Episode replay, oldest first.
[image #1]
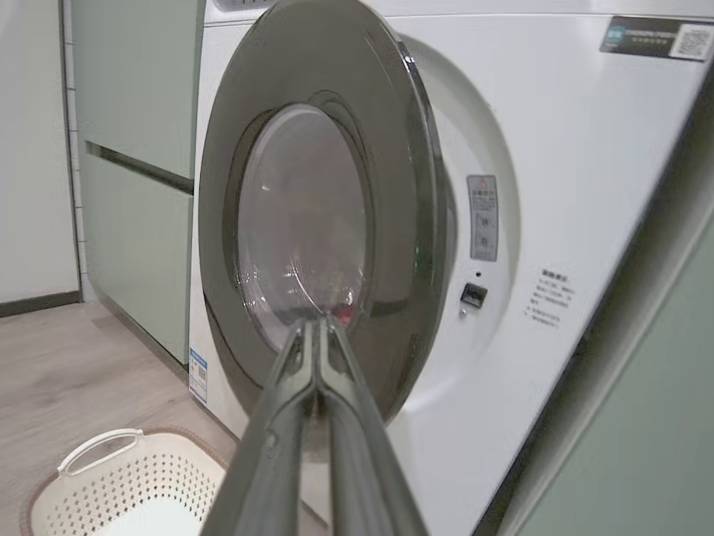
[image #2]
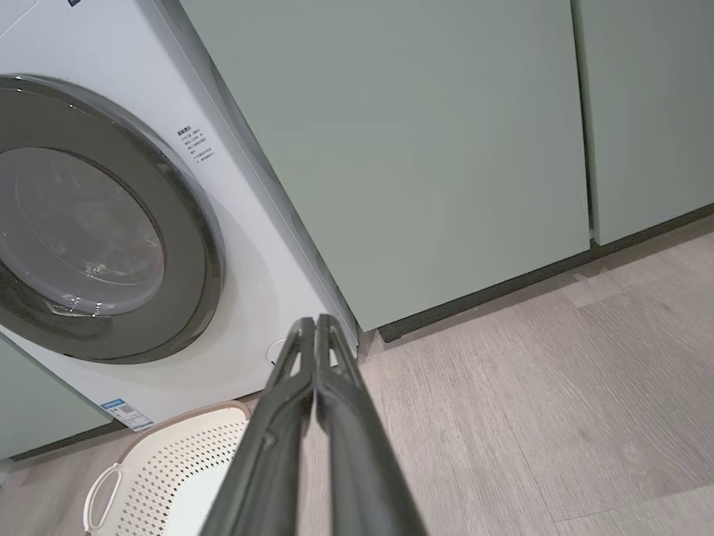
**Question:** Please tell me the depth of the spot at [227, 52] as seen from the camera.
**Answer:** Along the camera's viewing axis, the spot at [227, 52] is 42.2cm out.

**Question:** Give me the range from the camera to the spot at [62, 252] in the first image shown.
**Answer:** From where the picture was taken, the spot at [62, 252] in the first image shown is about 98.4cm away.

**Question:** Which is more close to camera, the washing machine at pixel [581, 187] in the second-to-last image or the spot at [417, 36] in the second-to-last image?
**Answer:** Of the washing machine at pixel [581, 187] in the second-to-last image and the spot at [417, 36] in the second-to-last image, nearest the camera position is the washing machine at pixel [581, 187] in the second-to-last image.

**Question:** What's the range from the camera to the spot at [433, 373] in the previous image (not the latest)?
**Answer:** The estimated depth of the spot at [433, 373] in the previous image (not the latest) from the camera is 43.9cm.

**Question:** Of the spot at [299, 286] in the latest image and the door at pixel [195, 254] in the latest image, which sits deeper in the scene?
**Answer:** Of the spot at [299, 286] in the latest image and the door at pixel [195, 254] in the latest image, the one with the larger depth is the spot at [299, 286] in the latest image.

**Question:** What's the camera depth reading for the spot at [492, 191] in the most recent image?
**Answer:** The distance between the lens and the spot at [492, 191] in the most recent image is 56.8cm.

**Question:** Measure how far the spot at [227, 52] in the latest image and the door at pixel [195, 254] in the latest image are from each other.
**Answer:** The distance of the spot at [227, 52] in the latest image from the door at pixel [195, 254] in the latest image is about 27.9cm.

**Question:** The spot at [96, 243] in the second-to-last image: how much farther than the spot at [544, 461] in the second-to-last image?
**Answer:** The extra depth of the spot at [96, 243] in the second-to-last image over the spot at [544, 461] in the second-to-last image is 55.9cm.

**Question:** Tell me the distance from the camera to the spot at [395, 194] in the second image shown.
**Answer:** The camera is separated from the spot at [395, 194] in the second image shown by 55.1cm.

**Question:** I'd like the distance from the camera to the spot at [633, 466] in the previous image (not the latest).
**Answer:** The estimated depth of the spot at [633, 466] in the previous image (not the latest) from the camera is 33.5cm.

